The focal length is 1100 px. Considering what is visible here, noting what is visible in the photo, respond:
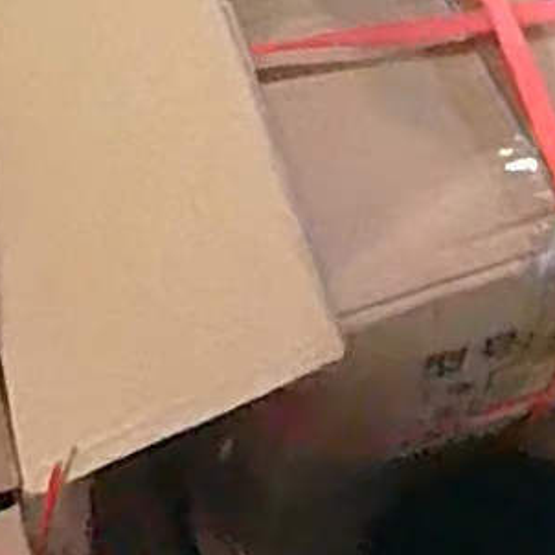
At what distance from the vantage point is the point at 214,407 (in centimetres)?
39.8

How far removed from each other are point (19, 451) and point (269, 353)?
0.118 metres

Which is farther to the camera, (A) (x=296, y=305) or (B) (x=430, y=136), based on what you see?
(B) (x=430, y=136)

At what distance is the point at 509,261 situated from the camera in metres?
0.488

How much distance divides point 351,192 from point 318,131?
34mm

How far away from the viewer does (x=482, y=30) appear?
54.0 centimetres

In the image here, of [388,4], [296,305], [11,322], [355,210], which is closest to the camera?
[296,305]

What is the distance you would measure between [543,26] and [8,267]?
28.3cm

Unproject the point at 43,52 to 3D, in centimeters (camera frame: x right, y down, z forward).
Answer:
(-9.9, -9.5, 46.1)

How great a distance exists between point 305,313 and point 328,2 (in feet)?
0.728

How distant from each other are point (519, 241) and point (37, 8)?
23.2 cm

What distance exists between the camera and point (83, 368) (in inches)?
16.78

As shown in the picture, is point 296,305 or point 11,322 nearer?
point 296,305

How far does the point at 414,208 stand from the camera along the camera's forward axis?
50.0 centimetres

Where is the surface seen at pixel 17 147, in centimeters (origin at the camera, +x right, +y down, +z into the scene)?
(-11.0, -5.5, 46.1)

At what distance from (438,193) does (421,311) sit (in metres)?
0.056

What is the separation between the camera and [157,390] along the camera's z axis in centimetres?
41.0

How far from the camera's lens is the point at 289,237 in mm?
399

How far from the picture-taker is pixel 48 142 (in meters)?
0.452

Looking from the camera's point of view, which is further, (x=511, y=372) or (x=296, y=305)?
(x=511, y=372)

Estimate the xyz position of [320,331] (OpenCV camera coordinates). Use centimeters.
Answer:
(1.5, 1.9, 38.5)

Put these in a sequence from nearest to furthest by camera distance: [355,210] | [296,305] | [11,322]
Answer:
[296,305] → [11,322] → [355,210]

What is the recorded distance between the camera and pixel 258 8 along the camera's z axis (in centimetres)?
55.0
